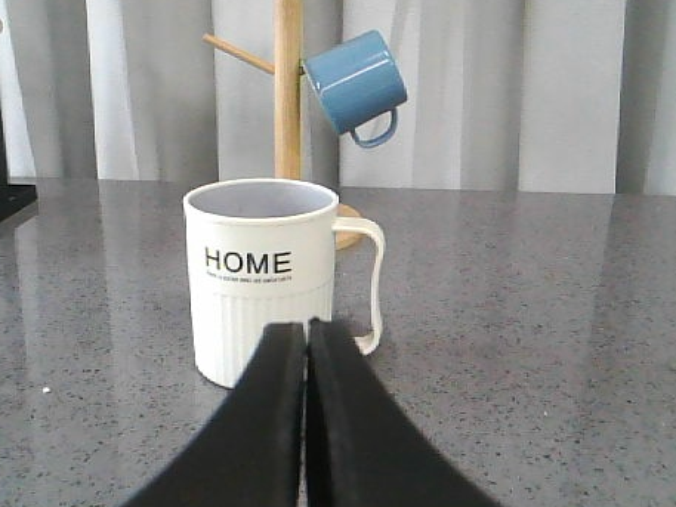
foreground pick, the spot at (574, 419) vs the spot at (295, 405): The spot at (295, 405)
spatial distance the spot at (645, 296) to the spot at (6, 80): 65.9 centimeters
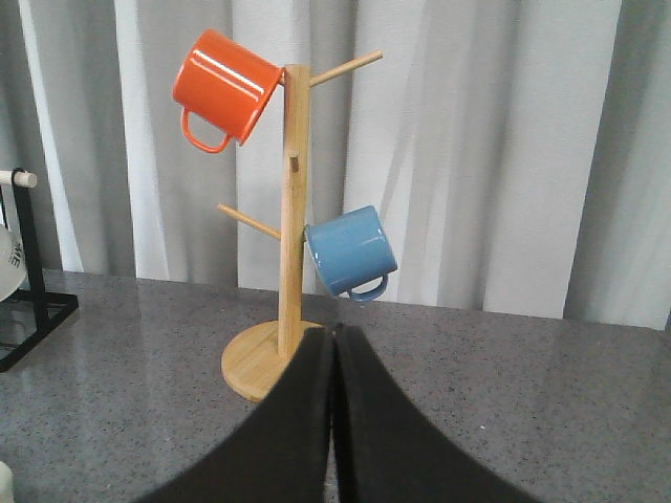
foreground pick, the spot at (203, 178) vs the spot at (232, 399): The spot at (232, 399)
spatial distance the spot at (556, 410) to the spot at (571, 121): 29.2 centimeters
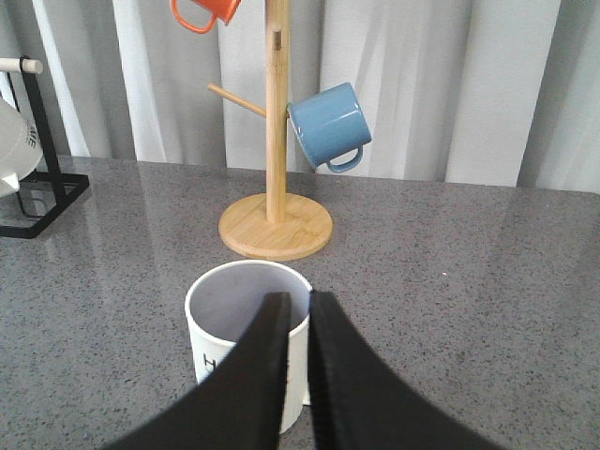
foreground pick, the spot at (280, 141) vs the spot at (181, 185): The spot at (280, 141)
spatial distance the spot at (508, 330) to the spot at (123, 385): 32.8 centimeters
